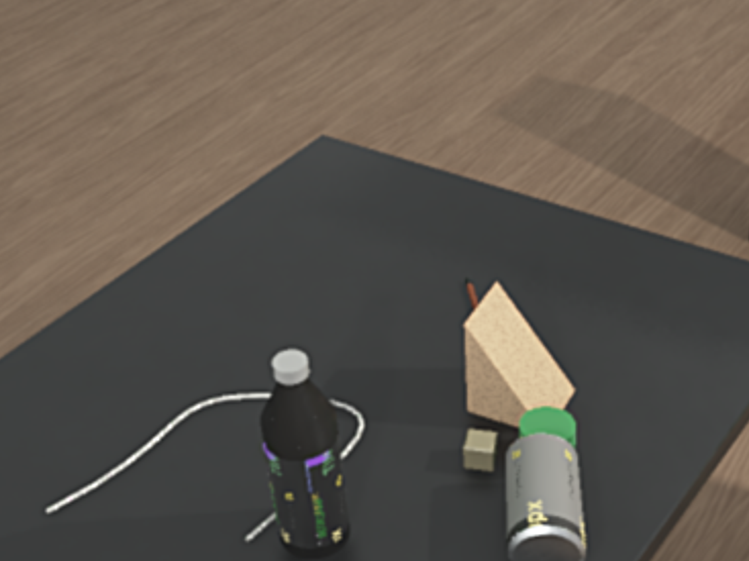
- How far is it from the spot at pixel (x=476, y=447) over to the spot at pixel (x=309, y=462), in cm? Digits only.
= 20.7
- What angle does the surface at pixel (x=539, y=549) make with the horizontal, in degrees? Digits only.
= 90
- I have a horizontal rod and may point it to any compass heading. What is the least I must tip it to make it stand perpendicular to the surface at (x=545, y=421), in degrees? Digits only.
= 90
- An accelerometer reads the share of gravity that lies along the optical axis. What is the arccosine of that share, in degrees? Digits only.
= 54
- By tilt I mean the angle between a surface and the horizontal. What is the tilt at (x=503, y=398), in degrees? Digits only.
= 89
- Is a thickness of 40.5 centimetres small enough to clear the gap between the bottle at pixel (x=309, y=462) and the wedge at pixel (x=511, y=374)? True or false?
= False.
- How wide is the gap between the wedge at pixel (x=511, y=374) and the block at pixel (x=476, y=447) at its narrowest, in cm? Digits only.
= 4.2
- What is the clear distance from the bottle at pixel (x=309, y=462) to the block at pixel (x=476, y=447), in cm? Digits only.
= 13.0
